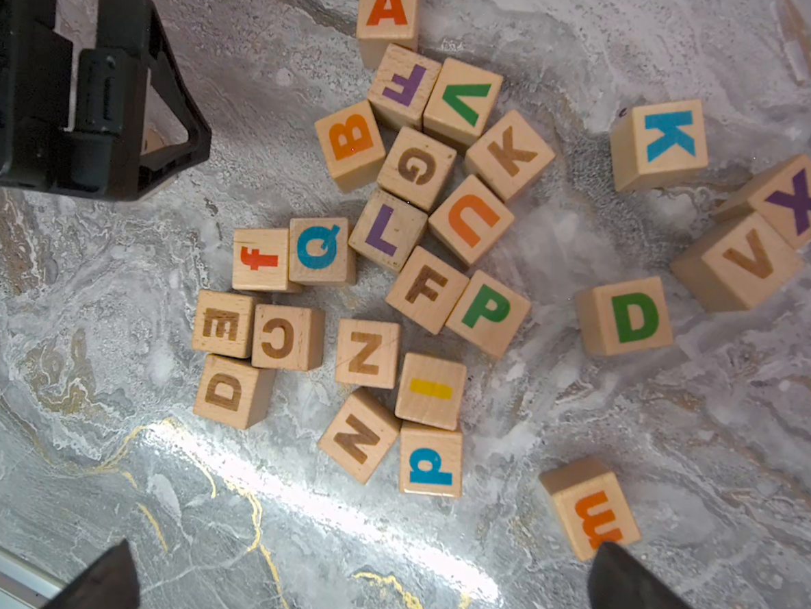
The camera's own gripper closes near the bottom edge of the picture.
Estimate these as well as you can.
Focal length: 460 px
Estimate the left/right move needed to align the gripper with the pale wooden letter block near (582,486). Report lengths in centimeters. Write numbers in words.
Right: ten centimetres.
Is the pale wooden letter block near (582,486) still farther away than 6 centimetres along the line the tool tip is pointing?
Yes.
